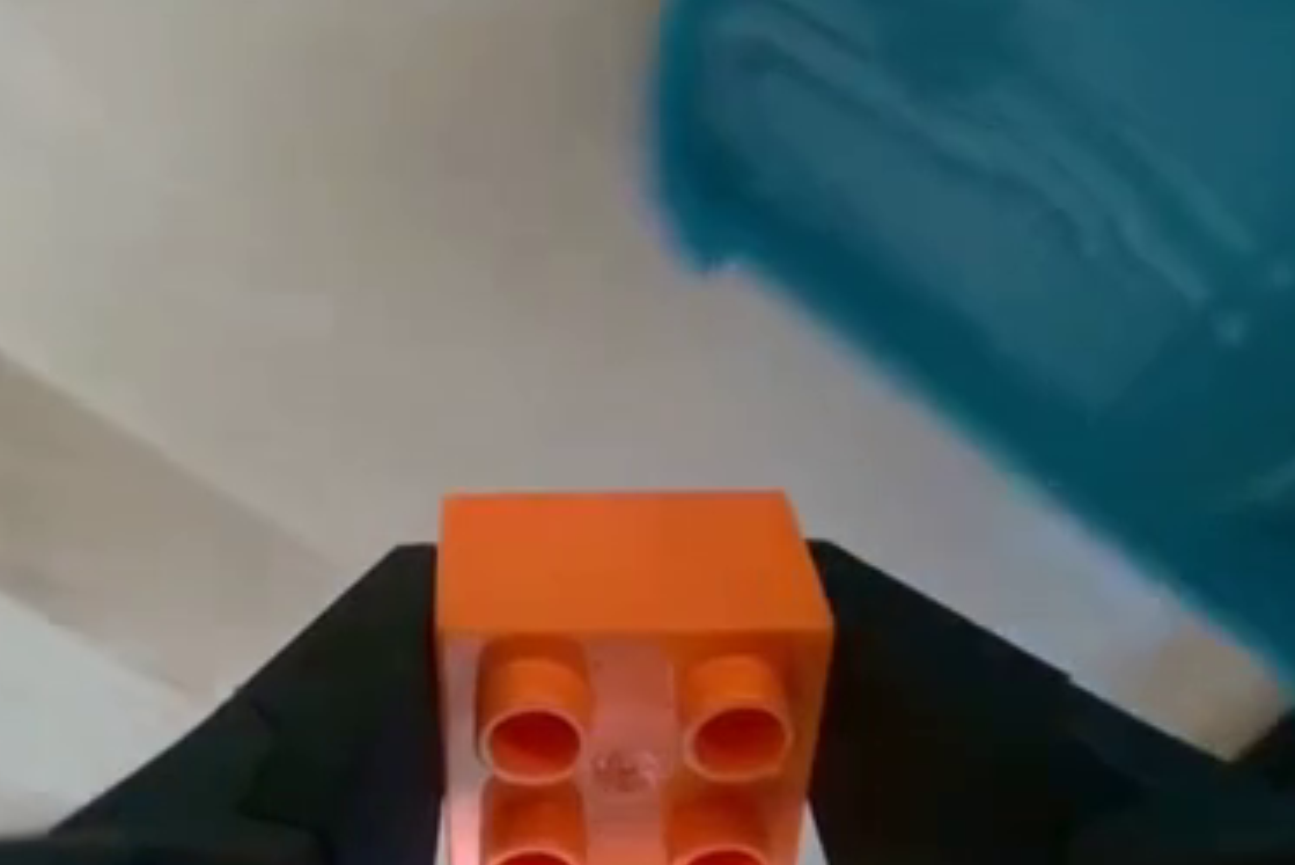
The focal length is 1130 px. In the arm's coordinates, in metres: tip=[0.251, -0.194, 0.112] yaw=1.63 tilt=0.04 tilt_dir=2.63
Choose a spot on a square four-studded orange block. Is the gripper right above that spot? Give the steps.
Square four-studded orange block: at (630, 689)
Where the gripper would land: (594, 607)
Error right in the image ≈ 0.000 m
Error up in the image ≈ 0.004 m
Image right, in the arm's axes = (cos(yaw), sin(yaw)) = (cos(1.63), sin(1.63)) = (-0.059, 0.998)
Image up, in the arm's axes = (-sin(yaw), cos(yaw)) = (-0.998, -0.059)
Move = error right × image right + error up × image up = 0.000 × (-0.059, 0.998) + 0.004 × (-0.998, -0.059) = (-0.004, 0.000) m
Goal = tip + move = (0.251, -0.194) + (-0.004, 0.000) = (0.247, -0.194) m
Distance to move = √((-0.004)² + 0.000²) = 0.004 m
Lined up (within 0.02 m)? 0.004 < 0.02, so yes
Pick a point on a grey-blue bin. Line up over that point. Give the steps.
Grey-blue bin: at (1154, 175)
Where the gripper would land: (594, 607)
Error right in the image ≈ 0.127 m
Error up in the image ≈ 0.028 m
Image right, in the arm's axes = (cos(yaw), sin(yaw)) = (cos(1.63), sin(1.63)) = (-0.059, 0.998)
Image up, in the arm's axes = (-sin(yaw), cos(yaw)) = (-0.998, -0.059)
Move = error right × image right + error up × image up = 0.127 × (-0.059, 0.998) + 0.028 × (-0.998, -0.059) = (-0.035, 0.125) m
Goal = tip + move = (0.251, -0.194) + (-0.035, 0.125) = (0.216, -0.069) m
Distance to move = √((-0.035)² + 0.125²) = 0.130 m
Already lined up (within 0.02 m)? 0.130 ≥ 0.02, so no
